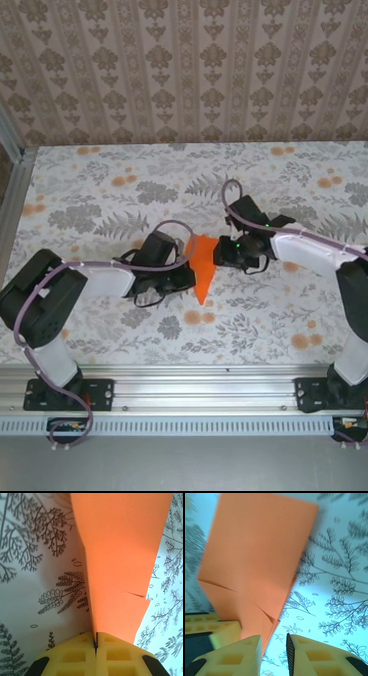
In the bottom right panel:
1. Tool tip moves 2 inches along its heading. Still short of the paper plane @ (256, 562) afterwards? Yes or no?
Yes
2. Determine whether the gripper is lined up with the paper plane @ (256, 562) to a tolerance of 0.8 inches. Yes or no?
No
